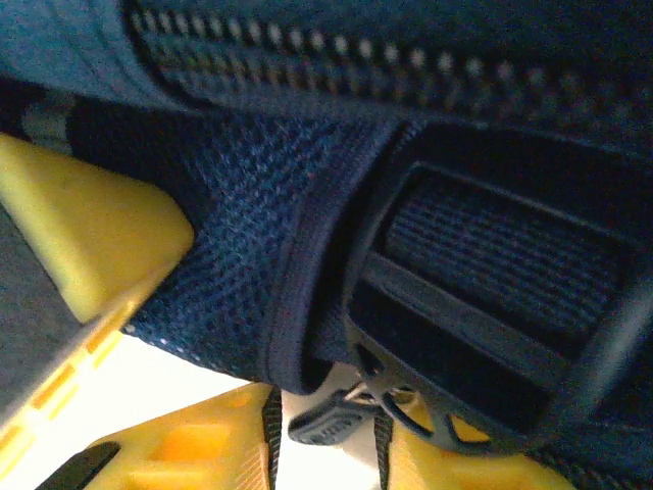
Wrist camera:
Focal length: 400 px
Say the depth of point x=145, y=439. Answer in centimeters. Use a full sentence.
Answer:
In this image, the depth of point x=145, y=439 is roughly 6.6 cm.
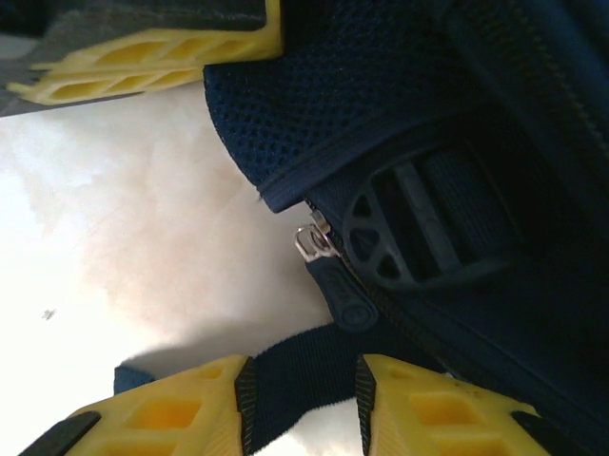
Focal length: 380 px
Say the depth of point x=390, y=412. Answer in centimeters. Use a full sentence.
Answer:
In this image, the depth of point x=390, y=412 is roughly 6.6 cm.
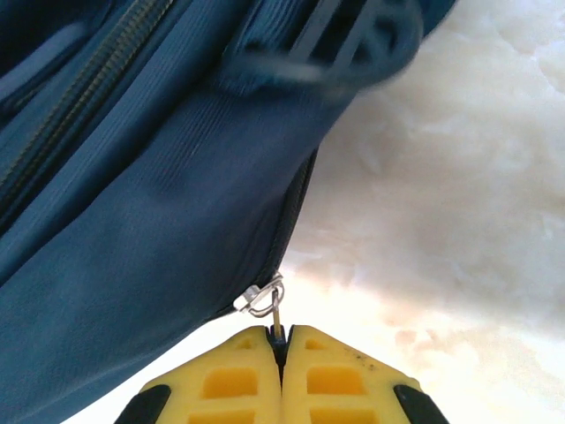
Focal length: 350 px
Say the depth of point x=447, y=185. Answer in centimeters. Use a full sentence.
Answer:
In this image, the depth of point x=447, y=185 is roughly 16.1 cm.
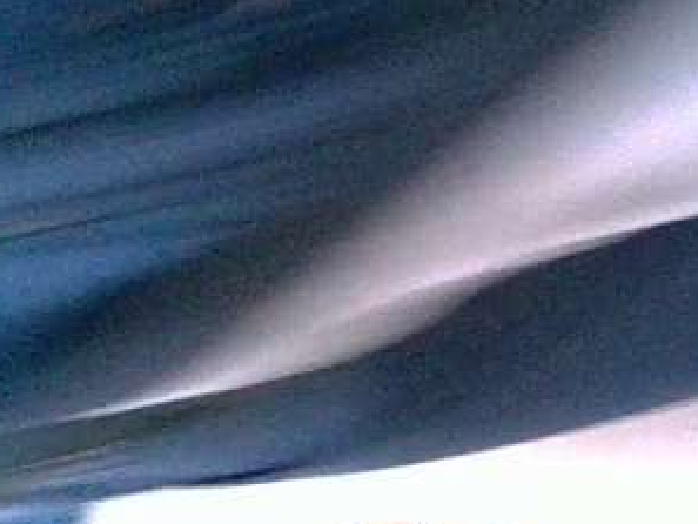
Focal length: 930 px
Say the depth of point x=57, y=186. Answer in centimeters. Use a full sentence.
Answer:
In this image, the depth of point x=57, y=186 is roughly 16.0 cm.
